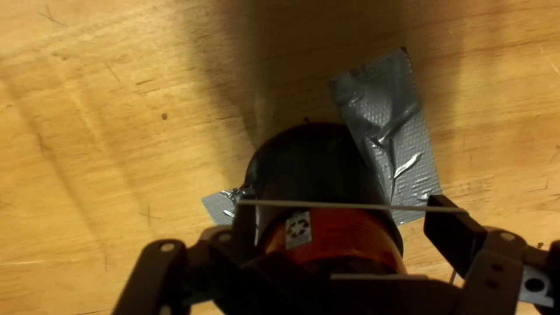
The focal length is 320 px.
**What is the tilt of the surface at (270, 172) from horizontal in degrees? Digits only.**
77

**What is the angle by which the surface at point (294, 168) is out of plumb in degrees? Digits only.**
10

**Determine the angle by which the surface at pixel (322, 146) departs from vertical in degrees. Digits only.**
14

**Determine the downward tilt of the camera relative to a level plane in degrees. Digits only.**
63

